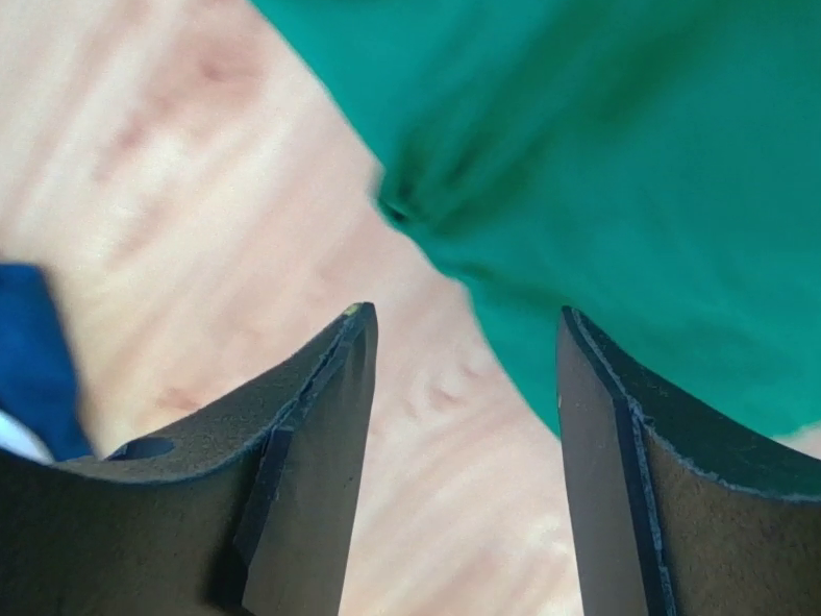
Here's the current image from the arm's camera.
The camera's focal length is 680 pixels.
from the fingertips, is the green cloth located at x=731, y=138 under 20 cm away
yes

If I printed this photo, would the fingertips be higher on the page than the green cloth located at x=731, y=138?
no

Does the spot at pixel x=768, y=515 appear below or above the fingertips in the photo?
below

